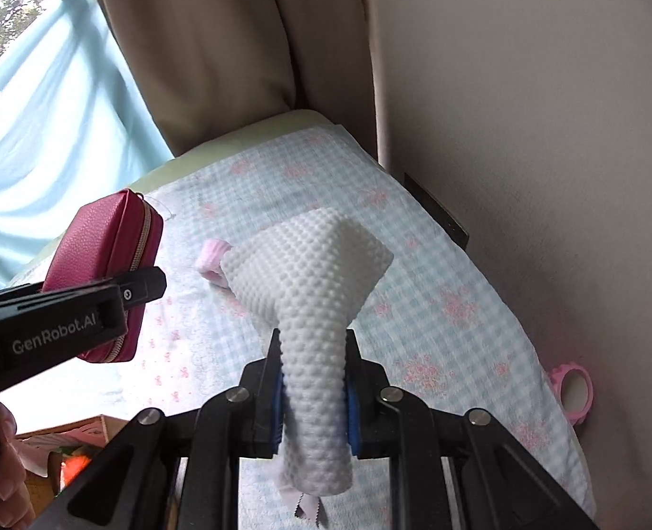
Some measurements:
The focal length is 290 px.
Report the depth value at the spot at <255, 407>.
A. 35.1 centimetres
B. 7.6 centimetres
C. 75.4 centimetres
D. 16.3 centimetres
B
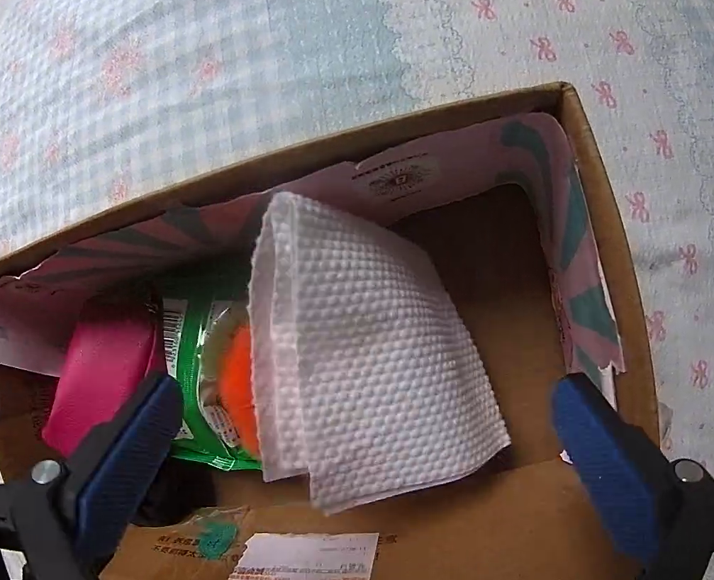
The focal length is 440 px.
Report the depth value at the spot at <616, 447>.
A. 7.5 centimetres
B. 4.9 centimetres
A
